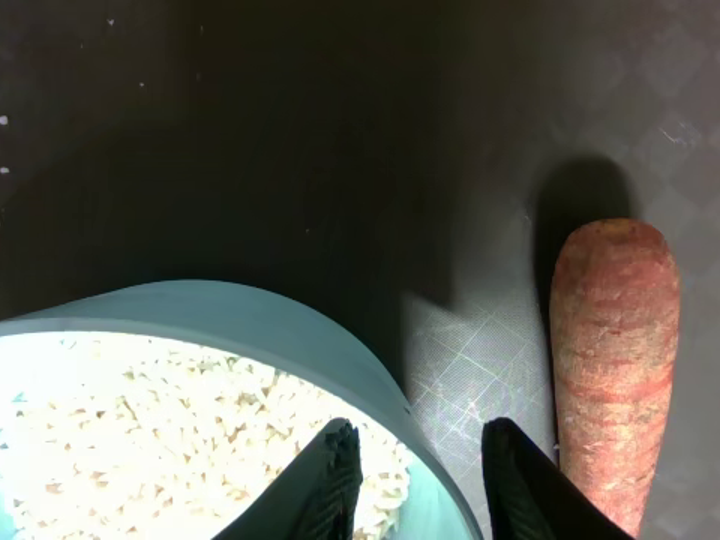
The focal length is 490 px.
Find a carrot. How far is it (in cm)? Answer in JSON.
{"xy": [614, 297], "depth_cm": 9.4}
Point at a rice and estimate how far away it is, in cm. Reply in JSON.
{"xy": [147, 444], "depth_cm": 11.5}
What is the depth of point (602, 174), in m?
0.110
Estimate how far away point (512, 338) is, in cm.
12.3
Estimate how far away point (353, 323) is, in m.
0.117
